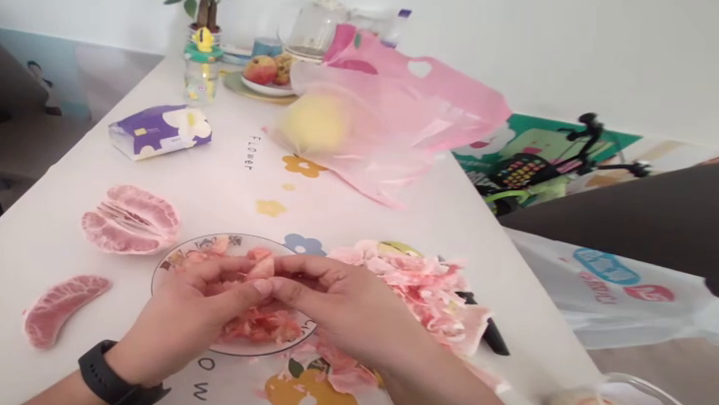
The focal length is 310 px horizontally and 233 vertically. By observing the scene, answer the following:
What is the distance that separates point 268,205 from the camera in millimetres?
518

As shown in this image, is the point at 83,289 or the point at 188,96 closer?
the point at 83,289

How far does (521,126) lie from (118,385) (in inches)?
69.41

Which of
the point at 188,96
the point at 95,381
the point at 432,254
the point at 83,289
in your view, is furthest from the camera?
the point at 188,96

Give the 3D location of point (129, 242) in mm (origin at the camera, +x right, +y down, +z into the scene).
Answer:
(-254, 52, 292)

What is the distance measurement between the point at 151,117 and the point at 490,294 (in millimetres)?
654

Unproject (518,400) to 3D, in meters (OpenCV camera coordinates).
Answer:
(0.172, 0.292, 0.396)

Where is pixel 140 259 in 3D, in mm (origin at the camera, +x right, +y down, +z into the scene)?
(-251, 84, 306)

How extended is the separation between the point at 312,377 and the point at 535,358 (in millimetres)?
287

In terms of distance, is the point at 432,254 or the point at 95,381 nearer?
the point at 95,381

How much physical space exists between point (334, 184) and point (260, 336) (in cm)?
42.6

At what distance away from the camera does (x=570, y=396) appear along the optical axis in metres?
0.402

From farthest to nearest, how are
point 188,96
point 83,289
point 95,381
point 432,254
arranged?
point 188,96 > point 432,254 > point 83,289 > point 95,381

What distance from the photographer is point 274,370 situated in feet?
0.932

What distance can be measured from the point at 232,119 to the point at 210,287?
0.637m

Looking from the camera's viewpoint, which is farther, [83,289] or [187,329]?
[83,289]

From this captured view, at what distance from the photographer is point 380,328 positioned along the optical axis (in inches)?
8.30

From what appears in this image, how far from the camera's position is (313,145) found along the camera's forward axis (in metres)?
0.636

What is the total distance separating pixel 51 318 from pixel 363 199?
553mm

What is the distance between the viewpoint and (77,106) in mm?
1083

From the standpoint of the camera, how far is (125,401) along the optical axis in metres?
0.132

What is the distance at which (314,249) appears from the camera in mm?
471

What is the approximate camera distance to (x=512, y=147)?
1741 mm
